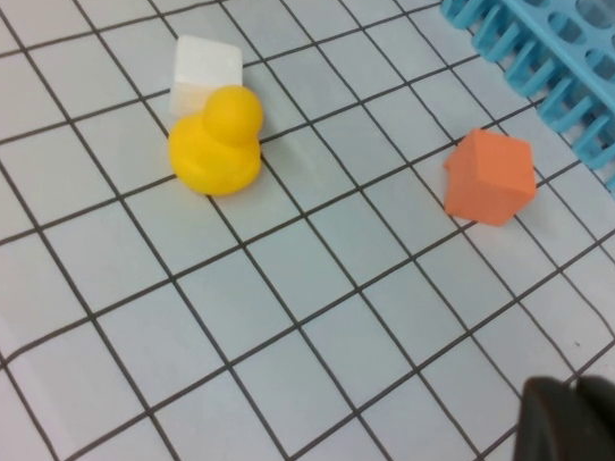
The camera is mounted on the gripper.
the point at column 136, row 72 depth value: 14 inches.
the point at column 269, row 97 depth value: 15 inches.
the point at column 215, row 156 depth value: 13 inches.
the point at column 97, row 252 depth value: 12 inches.
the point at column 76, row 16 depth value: 15 inches.
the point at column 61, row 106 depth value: 13 inches.
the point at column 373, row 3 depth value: 18 inches.
